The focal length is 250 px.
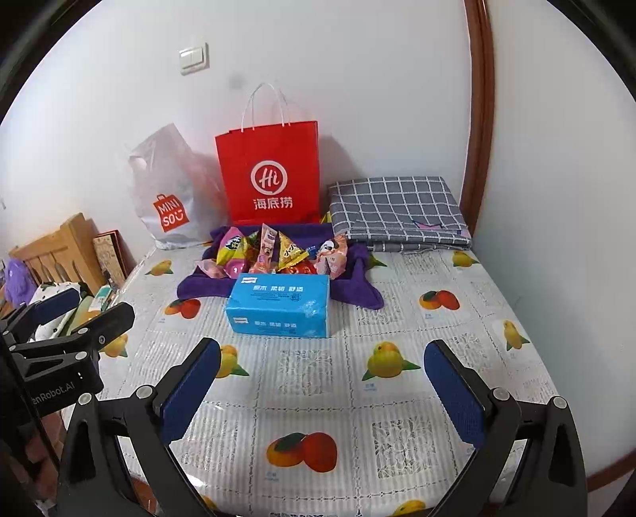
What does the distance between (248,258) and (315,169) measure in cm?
24.4

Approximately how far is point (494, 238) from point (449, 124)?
1.180 ft

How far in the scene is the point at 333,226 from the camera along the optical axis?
55.0 centimetres

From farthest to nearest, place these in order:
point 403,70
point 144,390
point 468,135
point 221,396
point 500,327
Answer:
1. point 468,135
2. point 403,70
3. point 500,327
4. point 221,396
5. point 144,390

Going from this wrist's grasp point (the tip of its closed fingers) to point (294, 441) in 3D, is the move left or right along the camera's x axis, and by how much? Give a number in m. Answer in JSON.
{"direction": "left", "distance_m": 0.035}

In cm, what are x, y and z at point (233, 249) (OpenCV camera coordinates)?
(-17.5, -4.1, 45.6)

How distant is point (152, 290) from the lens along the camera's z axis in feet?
1.497

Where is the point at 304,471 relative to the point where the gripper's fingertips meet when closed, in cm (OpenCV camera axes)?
(-2.3, 19.3, 8.1)

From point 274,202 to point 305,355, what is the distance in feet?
1.206

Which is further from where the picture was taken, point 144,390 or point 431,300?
point 431,300

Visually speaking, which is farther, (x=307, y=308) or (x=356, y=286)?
(x=356, y=286)

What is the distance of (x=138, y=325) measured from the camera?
1.236 ft

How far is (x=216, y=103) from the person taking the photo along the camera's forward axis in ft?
1.646

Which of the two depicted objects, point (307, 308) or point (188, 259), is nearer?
point (307, 308)

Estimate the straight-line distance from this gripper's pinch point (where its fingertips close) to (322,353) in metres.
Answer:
0.233

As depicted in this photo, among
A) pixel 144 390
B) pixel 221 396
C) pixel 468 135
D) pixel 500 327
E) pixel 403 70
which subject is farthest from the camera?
pixel 468 135

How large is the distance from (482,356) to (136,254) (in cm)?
111.5

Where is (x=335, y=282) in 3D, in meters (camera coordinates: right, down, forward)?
(0.021, 0.020, 0.417)

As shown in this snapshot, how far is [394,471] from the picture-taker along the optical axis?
20.3cm

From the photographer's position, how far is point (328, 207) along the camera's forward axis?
2.108ft

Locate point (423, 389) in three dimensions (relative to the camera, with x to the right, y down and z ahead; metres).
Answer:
(0.138, 0.162, 0.286)

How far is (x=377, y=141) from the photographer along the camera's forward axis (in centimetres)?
59.2

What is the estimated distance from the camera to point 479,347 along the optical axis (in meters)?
0.323

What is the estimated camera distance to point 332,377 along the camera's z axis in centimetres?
31.3

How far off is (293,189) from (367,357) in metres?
0.393

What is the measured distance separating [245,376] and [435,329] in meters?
0.305

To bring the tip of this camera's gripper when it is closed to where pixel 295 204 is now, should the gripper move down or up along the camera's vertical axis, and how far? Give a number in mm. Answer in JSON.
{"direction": "up", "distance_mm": 194}
